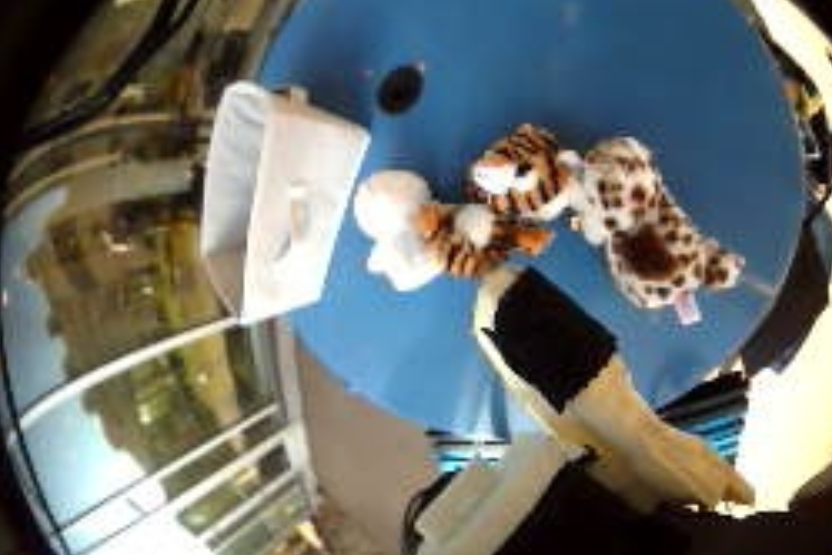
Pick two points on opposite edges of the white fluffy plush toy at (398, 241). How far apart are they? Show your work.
Actual span ≈ 13.8 cm
Endpoints: (387, 171), (406, 290)
Apparent span = √((406 − 387)² + (290 − 171)²) = 121 px
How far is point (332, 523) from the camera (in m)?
3.158
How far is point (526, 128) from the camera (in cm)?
19.6
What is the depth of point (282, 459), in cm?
251.4
